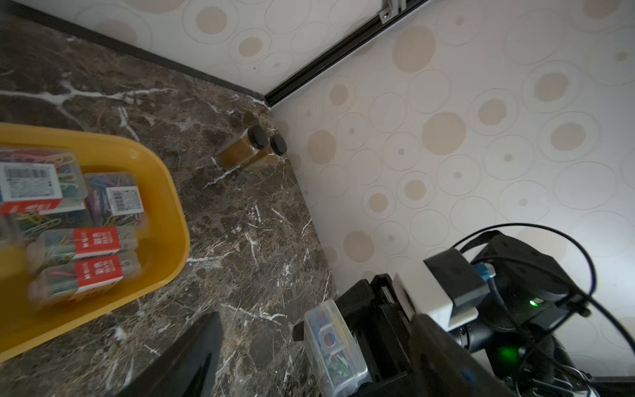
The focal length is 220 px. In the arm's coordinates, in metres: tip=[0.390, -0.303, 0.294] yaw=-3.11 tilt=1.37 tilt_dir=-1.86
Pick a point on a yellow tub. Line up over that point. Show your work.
Yellow tub: at (104, 152)
Going straight down, the gripper lands at: (69, 370)
Gap right in the image ≈ -0.088 m (as if seen from straight overhead; perspective puts the point's pixel right of the landing spot)
Gap up in the image ≈ 0.177 m
Image right, in the arm's axes = (cos(yaw), sin(yaw)) = (cos(-3.11), sin(-3.11)) = (-1.000, -0.032)
Image up, in the arm's axes = (-sin(yaw), cos(yaw)) = (0.032, -1.000)
Move = gap right * image right + gap up * image up = -0.088 * (-1.000, -0.032) + 0.177 * (0.032, -1.000) = (0.094, -0.174) m
Target = tip + move = (0.390, -0.303) + (0.094, -0.174) = (0.484, -0.477) m
Length of the move = sqrt(0.094^2 + (-0.174)^2) = 0.198 m
Lined up to begin with (within 0.02 m)? 0.198 >= 0.02, so no
